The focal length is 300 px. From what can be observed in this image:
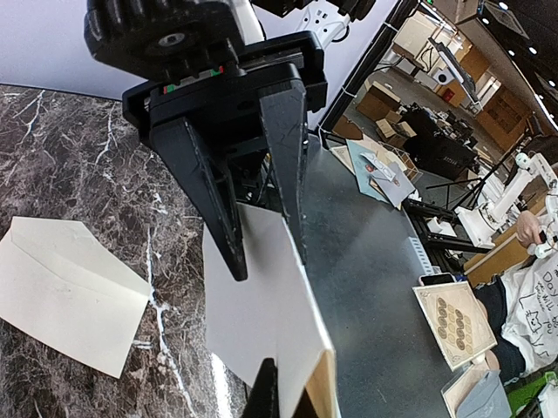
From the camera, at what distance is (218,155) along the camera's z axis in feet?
0.549

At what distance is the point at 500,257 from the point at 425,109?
2138 mm

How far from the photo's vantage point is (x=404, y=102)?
349.1 centimetres

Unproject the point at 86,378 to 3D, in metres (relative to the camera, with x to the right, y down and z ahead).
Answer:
(-0.197, 0.179, 0.242)

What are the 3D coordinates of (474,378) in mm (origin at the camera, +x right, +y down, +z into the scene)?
(427, 353, 459)

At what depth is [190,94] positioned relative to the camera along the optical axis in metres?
0.128

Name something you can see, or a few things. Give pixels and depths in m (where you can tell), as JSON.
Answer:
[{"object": "letter", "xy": [262, 322]}, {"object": "envelope", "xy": [70, 292], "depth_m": 0.291}]

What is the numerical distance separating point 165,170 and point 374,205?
0.481m

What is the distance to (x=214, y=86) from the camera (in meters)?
0.127

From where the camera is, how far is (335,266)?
50.7 centimetres

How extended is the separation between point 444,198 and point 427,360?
10.189 feet

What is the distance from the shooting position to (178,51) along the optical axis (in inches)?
3.55

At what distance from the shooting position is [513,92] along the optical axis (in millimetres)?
3854

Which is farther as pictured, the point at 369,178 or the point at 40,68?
the point at 369,178

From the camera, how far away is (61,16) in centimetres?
42.3

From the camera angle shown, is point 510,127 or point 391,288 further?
point 510,127

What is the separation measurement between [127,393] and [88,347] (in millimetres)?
67

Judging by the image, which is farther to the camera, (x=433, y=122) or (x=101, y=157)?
(x=433, y=122)
